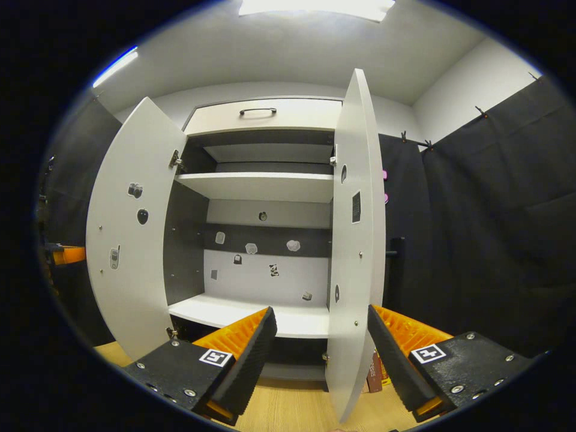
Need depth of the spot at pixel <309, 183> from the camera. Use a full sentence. The camera sees the spot at pixel <309, 183> at a depth of 54.4cm.
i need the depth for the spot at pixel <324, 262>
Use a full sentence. The spot at pixel <324, 262> has a depth from the camera of 73.5cm.
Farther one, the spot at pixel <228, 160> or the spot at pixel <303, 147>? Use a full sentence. Of the spot at pixel <228, 160> and the spot at pixel <303, 147>, the one with the larger depth is the spot at pixel <228, 160>.
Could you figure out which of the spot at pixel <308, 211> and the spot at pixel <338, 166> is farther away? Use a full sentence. Between the spot at pixel <308, 211> and the spot at pixel <338, 166>, the one lying at greater depth is the spot at pixel <308, 211>.
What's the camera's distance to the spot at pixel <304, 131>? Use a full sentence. In this image, the depth of the spot at pixel <304, 131> is roughly 52.6cm.
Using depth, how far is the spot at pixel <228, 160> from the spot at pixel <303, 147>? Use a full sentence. From the spot at pixel <228, 160> to the spot at pixel <303, 147> it is 32.8cm.
